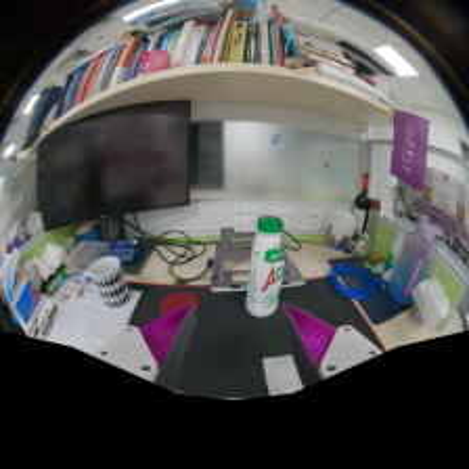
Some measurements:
(1) How about the plastic bottle at (266, 275), does it exceed 0.14 m across? True or false?
Solution: false
(2) Find the distance between the large dark monitor at (130, 158) and the mug at (105, 275). Use meters.
Solution: approx. 0.321 m
(3) What depth does the camera see the mug at (105, 275) at (meters)?
Solution: approx. 0.281 m
